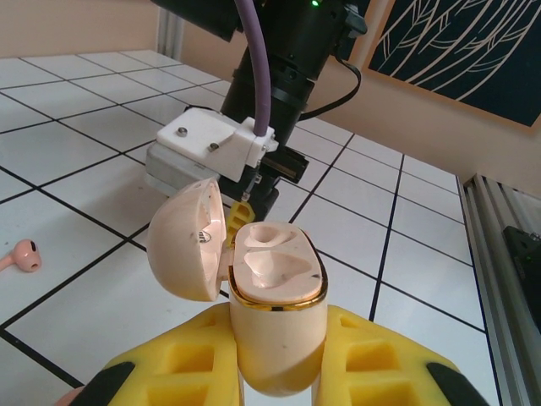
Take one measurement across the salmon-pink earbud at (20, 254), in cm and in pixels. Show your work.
Physical size ~ 1.8 cm
Edge pixels: (20, 241), (20, 268)
Size in the image = 268 - 241 = 27 px
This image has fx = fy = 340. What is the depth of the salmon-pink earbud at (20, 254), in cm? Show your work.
Distance from the camera = focal length * physical size / size in the image = 340 * 1.8 / 27 = 22.7 cm
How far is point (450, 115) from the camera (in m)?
0.632
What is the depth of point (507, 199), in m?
0.584
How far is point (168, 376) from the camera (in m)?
0.060
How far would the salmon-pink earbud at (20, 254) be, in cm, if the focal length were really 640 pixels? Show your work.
Distance from the camera = focal length * physical size / size in the image = 640 * 1.8 / 27 = 42.7 cm
